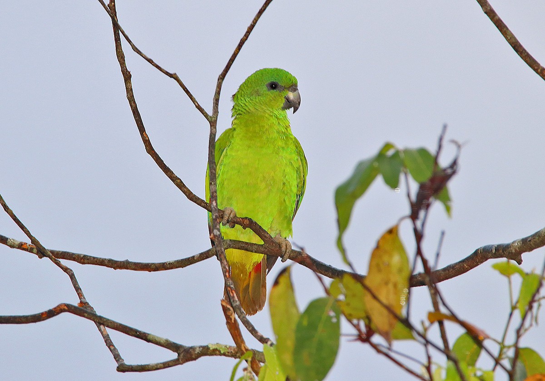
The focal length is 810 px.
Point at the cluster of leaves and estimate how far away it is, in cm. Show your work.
Position in the image: (390, 177)
Endpoints: (335, 201), (455, 160)
Apparent size = √((455 - 335)² + (201 - 160)²) = 127 px
True size ≈ 10.9 cm
Distance from the camera = focal length × true size / apparent size = 810 × 10.9 / 127 = 69.5 cm
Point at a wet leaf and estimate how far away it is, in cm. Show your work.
Position in the image: (387, 282)
Endpoints: (381, 335), (393, 226)
Apparent size = √((393 - 381)² + (335 - 226)²) = 110 px
True size ≈ 9.9 cm
Distance from the camera = focal length × true size / apparent size = 810 × 9.9 / 110 = 72.9 cm
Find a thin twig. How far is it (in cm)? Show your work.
Position in the image: (238, 335)
Endpoints: (221, 300), (258, 375)
Apparent size = √((258 - 221)² + (375 - 300)²) = 84 px
True size ≈ 9.3 cm
Distance from the camera = focal length × true size / apparent size = 810 × 9.3 / 84 = 89.7 cm
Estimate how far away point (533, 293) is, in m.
0.730
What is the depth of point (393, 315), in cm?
71.5
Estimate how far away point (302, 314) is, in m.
0.741
